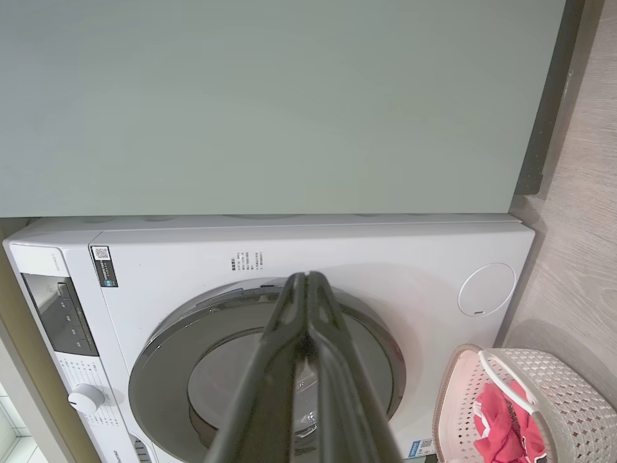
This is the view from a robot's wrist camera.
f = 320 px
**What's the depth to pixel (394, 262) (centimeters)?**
Roughly 51.8 cm from the viewpoint.

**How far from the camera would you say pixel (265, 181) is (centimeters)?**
Roughly 45.5 cm.

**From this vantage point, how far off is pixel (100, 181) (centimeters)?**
That's 42.4 cm.

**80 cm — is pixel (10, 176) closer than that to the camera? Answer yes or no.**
Yes

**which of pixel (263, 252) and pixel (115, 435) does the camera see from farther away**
Looks like pixel (115, 435).

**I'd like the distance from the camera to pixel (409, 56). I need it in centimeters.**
Depth: 42.7 cm.

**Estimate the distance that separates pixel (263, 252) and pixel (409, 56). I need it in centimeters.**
They're about 33.2 cm apart.

